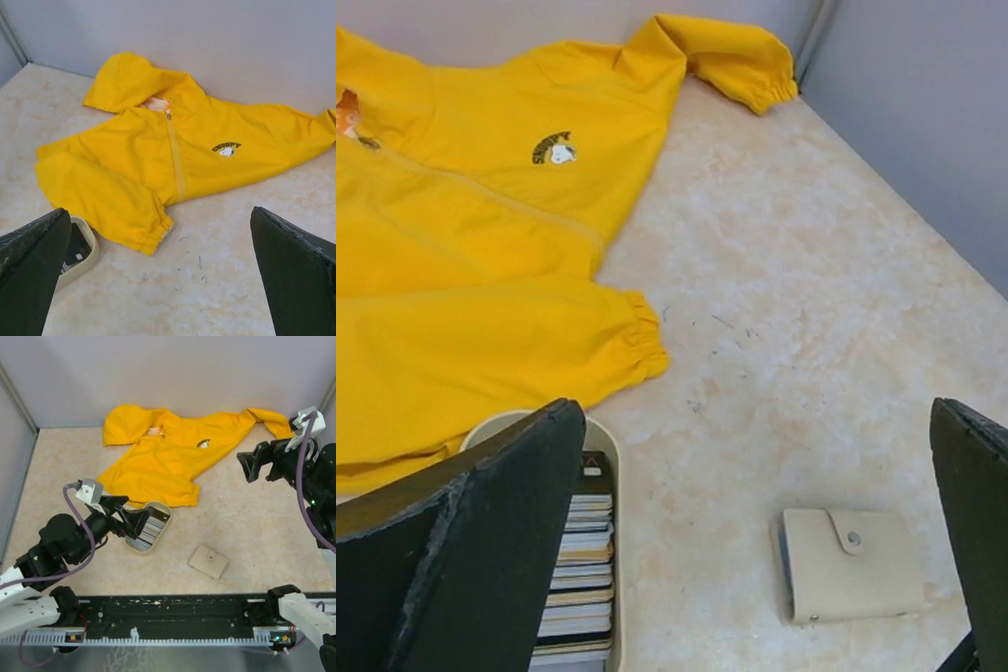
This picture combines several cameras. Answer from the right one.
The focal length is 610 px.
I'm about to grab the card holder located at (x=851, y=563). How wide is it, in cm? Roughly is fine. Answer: 8cm, roughly.
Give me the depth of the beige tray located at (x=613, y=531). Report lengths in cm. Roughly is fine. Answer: I'd estimate 39cm.
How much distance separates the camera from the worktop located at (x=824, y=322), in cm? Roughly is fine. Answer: It's about 62cm away.
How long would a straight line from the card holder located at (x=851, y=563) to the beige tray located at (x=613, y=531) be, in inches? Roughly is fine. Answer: The distance is about 7in.
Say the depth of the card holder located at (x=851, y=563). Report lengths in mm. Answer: The camera is 445mm from the card holder located at (x=851, y=563).
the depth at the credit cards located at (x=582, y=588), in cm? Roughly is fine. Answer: It's roughly 36cm from the lens.
